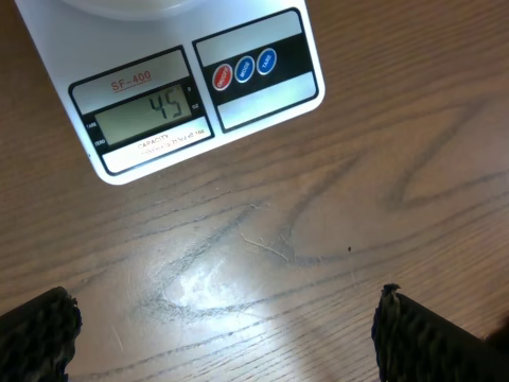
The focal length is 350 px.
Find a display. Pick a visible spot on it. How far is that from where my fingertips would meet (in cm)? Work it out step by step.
Where the fingertips would meet: pixel (225, 313), depth ≈ 9.5 cm
Display: pixel (159, 109), depth ≈ 19.8 cm
Ahead = object depth − fingertip depth = 19.8 − 9.5 = 10.3 cm
Right of the fingertips ≈ -3.9 cm
Down from the fingertips ≈ -8.1 cm
Total distance = √(ahead² + right² + down²) = √(10.3² + (-3.9)² + (-8.1)²) = 13.7 cm
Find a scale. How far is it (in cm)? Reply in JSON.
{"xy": [174, 83], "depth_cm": 19.6}
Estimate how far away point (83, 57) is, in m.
0.182
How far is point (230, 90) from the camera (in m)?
0.205
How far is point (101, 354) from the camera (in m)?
0.232
